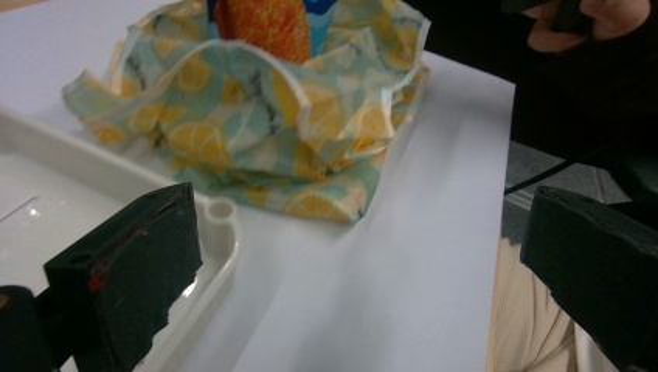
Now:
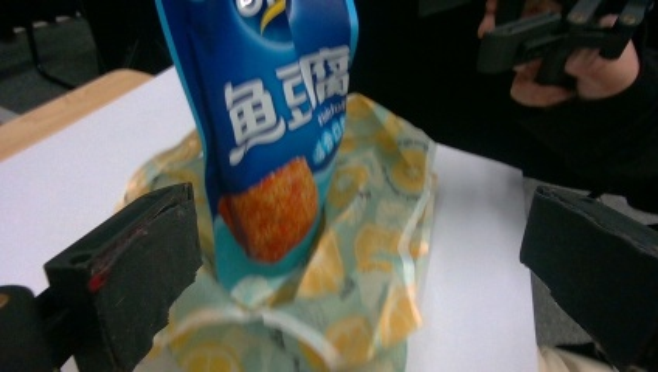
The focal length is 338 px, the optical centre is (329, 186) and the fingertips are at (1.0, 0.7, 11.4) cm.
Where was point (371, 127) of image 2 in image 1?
[370, 10]
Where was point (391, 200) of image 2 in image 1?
[381, 71]
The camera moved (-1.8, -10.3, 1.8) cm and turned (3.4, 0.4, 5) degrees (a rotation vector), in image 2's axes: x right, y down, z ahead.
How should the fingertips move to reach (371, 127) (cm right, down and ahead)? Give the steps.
Match in image 1: (370, 10)
Lens distortion: small
With the camera's turn undone = (370, 10) rotated by (-3.4, -0.4, -5) degrees = (352, 32)
Disparity in y = 32 - 127 = -95 px
Pixels from centre = 32 - 186 = -154 px
Depth = (focal length * move down - pixels from centre * move ahead) / disparity = (338 * (-10.3) - (-154) * 1.8) / (-95) = (-3481.4 - (-277.2)) / (-95) = -3204.2 / (-95) = 33.7 cm
Right of the camera = (x - centre x) * depth / focal length = (371 - 329) * 33.7 / 338 = 4.2 cm
Down from the camera = (y - centre y) * depth / focal length = (127 - 186) * 33.7 / 338 = -5.9 cm
Offset = (right, down, depth) - fingertips = (4.2, -5.9, 33.7) - (1.0, 0.7, 11.4) = (3.2, -6.6, 22.3) cm
Is that point where the fingertips would close? no
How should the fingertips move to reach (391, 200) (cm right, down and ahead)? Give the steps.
Match in image 1: (381, 71)
Lens distortion: small
With the camera's turn undone = (381, 71) rotated by (-3.4, -0.4, -5) degrees = (368, 89)
Disparity in y = 89 - 200 = -111 px
Pixels from centre = 89 - 186 = -97 px
Depth = (focal length * move down - pixels from centre * move ahead) / disparity = (338 * (-10.3) - (-97) * 1.8) / (-111) = (-3481.4 - (-174.6)) / (-111) = -3306.8 / (-111) = 29.8 cm
Right of the camera = (x - centre x) * depth / focal length = (391 - 329) * 29.8 / 338 = 5.5 cm
Down from the camera = (y - centre y) * depth / focal length = (200 - 186) * 29.8 / 338 = 1.2 cm
Offset = (right, down, depth) - fingertips = (5.5, 1.2, 29.8) - (1.0, 0.7, 11.4) = (4.5, 0.5, 18.4) cm
Is that point where the fingertips would close? no
